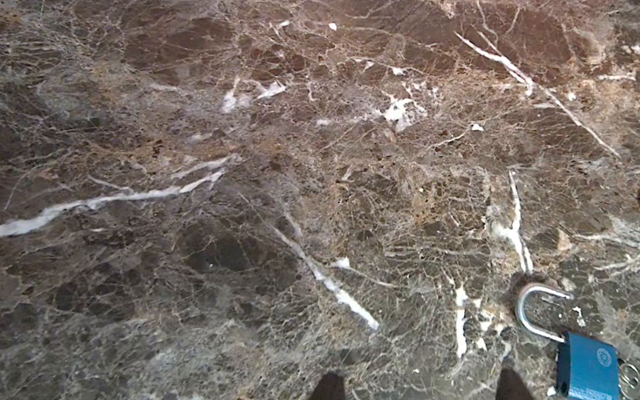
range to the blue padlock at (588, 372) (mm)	245
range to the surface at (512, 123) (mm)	313
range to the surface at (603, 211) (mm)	295
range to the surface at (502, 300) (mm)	272
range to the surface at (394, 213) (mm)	286
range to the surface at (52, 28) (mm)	313
